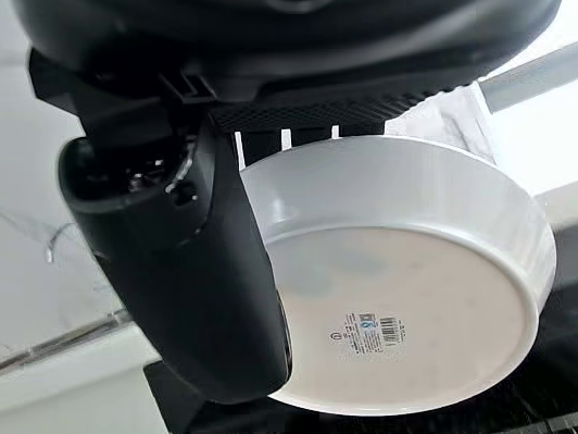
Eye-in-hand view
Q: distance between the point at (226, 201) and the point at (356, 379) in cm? 15.1 centimetres
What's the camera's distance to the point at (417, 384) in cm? 17.6 centimetres
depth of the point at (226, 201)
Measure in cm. 6.6 centimetres
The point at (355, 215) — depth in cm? 10.6 centimetres
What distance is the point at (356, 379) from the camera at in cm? 17.7 centimetres
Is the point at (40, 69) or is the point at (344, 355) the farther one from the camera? The point at (344, 355)
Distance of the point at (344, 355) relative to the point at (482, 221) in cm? 9.6 centimetres
